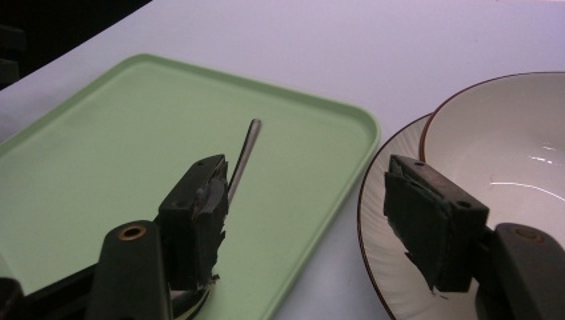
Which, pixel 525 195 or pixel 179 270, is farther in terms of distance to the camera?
pixel 525 195

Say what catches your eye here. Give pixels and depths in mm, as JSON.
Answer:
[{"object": "spoon handle", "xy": [245, 154], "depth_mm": 256}, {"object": "bowl", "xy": [507, 140], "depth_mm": 182}]

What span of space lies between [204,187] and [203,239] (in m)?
0.01

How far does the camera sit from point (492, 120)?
17.8 centimetres

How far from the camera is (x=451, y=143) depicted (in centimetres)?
17.9

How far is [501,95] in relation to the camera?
17.1cm

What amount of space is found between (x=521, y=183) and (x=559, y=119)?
42 mm

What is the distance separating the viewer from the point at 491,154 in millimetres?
184

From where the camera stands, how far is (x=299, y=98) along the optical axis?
276mm

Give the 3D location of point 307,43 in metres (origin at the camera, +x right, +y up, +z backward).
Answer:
(0.031, 0.142, -0.354)

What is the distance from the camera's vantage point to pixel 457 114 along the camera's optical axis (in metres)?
0.17

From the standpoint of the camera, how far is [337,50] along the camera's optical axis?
1.086 feet

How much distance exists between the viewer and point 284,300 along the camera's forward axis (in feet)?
0.57

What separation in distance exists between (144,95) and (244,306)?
0.29 metres

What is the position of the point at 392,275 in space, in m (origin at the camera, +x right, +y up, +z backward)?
(0.054, -0.057, -0.141)

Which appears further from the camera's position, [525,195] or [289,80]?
[289,80]

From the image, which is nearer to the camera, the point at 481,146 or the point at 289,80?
the point at 481,146

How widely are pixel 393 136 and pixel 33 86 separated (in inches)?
21.12
